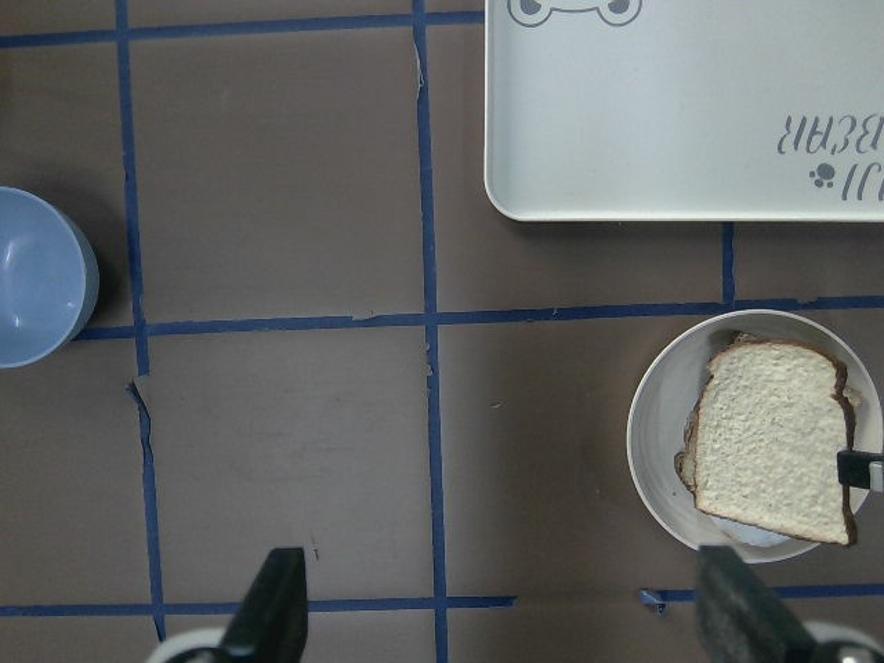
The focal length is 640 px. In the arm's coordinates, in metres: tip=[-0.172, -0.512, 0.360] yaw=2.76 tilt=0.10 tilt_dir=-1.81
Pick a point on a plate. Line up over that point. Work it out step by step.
Plate: at (656, 416)
Going straight down, the gripper lands at: (471, 397)
Error right in the picture ≈ 0.148 m
Error up in the picture ≈ -0.017 m
Picture right, in the arm's axes = (cos(yaw), sin(yaw)) = (cos(2.76), sin(2.76)) = (-0.928, 0.372)
Picture up, in the arm's axes = (-sin(yaw), cos(yaw)) = (-0.372, -0.928)
Move = error right × picture right + error up × picture up = 0.148 × (-0.928, 0.372) + (-0.017) × (-0.372, -0.928) = (-0.131, 0.071) m
Target = tip + move = (-0.172, -0.512) + (-0.131, 0.071) = (-0.303, -0.441) m
Distance to move = √((-0.131)² + 0.071²) = 0.149 m
Lined up before the move (within 0.02 m)? 0.149 ≥ 0.02, so no
